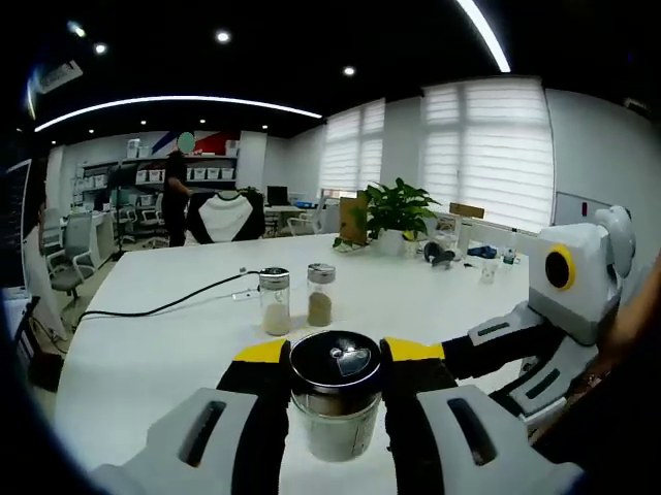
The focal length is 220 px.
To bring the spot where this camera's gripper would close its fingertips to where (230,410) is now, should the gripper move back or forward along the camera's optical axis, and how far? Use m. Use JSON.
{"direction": "back", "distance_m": 0.081}

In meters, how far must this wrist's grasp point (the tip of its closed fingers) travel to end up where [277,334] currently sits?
0.296

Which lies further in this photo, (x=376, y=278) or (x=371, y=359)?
(x=376, y=278)

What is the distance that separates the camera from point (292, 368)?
0.084m

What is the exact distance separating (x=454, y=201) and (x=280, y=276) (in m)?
2.488

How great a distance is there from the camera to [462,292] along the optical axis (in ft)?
2.062

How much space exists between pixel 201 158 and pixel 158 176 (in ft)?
3.739

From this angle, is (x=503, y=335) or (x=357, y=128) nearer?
(x=503, y=335)

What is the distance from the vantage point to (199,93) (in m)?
2.501

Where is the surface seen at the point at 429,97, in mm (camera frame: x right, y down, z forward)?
(1242, -2019, 2261)

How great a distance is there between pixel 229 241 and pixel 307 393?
3.780 ft

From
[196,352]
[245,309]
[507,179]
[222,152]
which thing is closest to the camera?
[196,352]

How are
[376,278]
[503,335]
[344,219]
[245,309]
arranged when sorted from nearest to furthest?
[503,335], [245,309], [376,278], [344,219]

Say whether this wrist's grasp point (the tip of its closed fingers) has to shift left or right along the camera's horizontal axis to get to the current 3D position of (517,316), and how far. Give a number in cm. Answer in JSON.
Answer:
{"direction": "right", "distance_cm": 14.1}

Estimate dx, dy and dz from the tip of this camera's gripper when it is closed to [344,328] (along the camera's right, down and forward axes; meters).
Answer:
(0.016, 0.120, 0.299)

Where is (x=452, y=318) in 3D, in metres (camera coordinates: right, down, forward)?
(0.289, 0.183, 0.469)

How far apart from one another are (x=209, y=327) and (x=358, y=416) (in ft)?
1.280

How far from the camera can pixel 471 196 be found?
2.094 meters

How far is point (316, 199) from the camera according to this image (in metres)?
4.593

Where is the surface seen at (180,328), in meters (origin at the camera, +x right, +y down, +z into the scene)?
(-0.313, 0.165, 0.323)

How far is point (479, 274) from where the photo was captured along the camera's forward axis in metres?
0.821

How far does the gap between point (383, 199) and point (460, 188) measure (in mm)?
1805

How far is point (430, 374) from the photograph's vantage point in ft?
0.217

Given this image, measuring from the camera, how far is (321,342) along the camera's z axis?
0.326 ft

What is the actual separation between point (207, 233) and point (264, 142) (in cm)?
474.5

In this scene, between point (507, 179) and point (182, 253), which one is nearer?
point (182, 253)

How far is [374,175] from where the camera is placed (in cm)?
326.3
